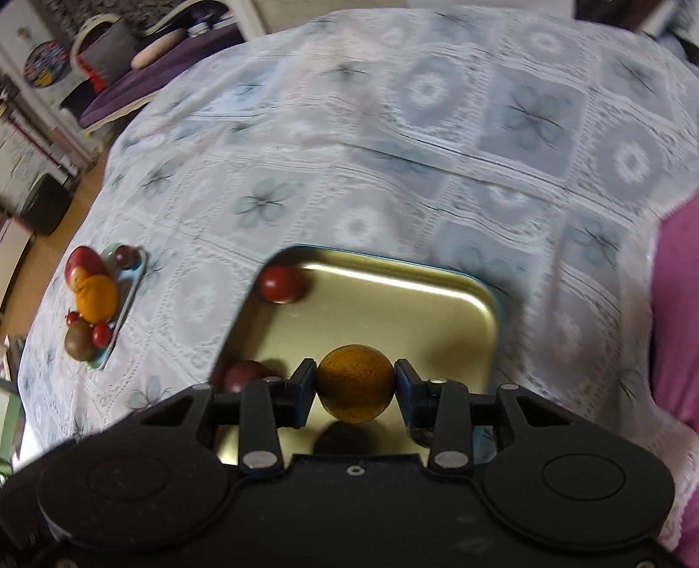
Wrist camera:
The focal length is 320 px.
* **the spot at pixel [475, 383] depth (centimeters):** 21.4
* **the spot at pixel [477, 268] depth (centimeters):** 28.4
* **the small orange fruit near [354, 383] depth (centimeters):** 12.1
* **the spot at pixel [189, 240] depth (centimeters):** 36.9
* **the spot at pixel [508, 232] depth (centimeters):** 30.2
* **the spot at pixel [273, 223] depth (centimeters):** 34.0
